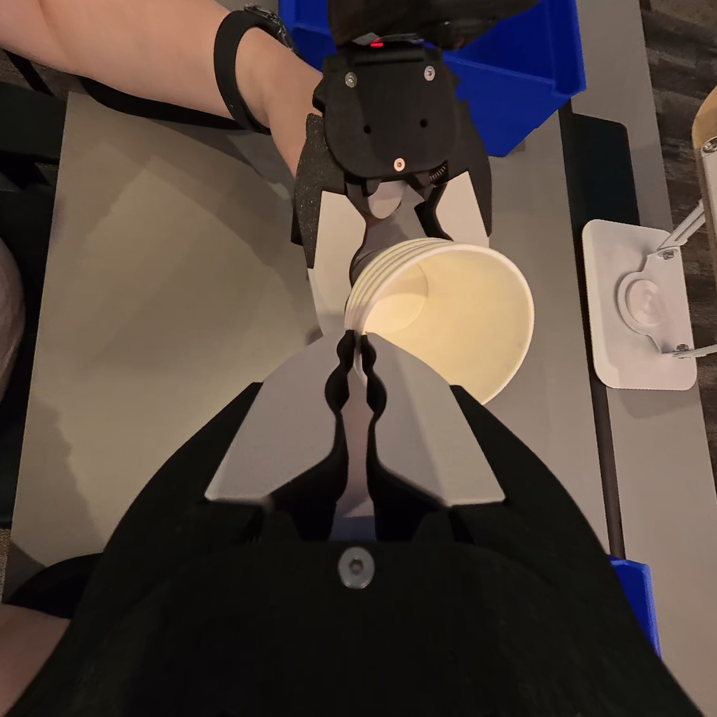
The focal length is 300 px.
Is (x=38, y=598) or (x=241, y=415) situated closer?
(x=241, y=415)

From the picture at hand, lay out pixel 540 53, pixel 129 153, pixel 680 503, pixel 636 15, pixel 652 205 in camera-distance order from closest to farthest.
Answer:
pixel 129 153 < pixel 540 53 < pixel 680 503 < pixel 652 205 < pixel 636 15

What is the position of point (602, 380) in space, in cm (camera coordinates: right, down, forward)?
(30.2, 2.8, 37.3)

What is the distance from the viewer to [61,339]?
0.264 m

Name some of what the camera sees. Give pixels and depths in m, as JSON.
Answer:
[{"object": "top cup", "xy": [446, 310], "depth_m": 0.186}, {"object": "grey table", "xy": [174, 291], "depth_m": 0.288}, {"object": "blue bin", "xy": [524, 77], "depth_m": 0.279}, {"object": "white plate-like stand", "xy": [640, 302], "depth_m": 0.391}]

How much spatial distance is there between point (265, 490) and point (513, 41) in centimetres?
56.4

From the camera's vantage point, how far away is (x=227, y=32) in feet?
0.649

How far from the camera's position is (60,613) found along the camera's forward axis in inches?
8.82

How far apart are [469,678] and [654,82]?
8.868 ft

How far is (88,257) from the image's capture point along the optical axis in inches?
10.90

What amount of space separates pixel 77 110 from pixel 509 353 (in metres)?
0.445

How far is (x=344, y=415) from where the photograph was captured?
1.004 feet

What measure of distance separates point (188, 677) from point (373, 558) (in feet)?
0.091

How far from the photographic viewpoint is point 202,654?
0.130 feet

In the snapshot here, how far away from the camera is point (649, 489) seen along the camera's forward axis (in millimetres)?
371

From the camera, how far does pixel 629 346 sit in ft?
1.275

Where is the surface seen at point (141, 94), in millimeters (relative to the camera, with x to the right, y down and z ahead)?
(-191, -232, 264)

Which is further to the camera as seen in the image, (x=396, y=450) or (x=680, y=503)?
(x=680, y=503)
